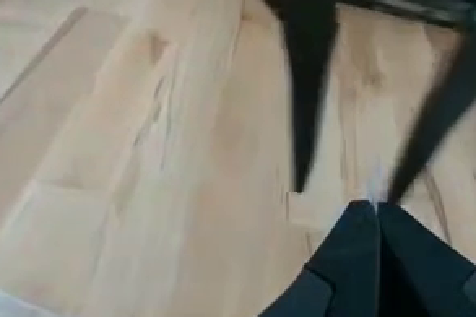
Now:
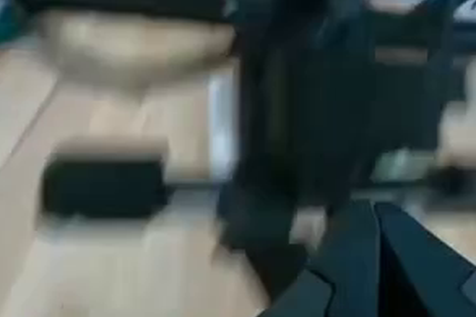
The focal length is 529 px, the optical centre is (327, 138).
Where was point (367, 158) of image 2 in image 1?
moved
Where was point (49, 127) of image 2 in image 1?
[48, 74]
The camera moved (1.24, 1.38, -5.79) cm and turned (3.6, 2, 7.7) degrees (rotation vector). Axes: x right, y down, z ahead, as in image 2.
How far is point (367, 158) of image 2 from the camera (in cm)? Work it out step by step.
Match in image 1: it moved, so can't triangulate
Estimated depth ≈ 17.7 cm
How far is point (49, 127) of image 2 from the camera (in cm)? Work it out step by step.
Match in image 1: (48, 74)
Lens distortion: small
Without the rotation = (48, 74) rotated by (-3.6, -2, -7.7) degrees = (21, 146)
Disparity in x = 21 − 49 = -28 px
Pixels from centre = 21 − 327 = -306 px
Depth = (focal length × move right − pixels from centre × move ahead) ÷ disparity = (529 × 1.24 − (-306) × (-5.79)) ÷ (-28) = (655.96 − 1771.74) ÷ (-28) = -1115.78 ÷ (-28) = 39.8 cm
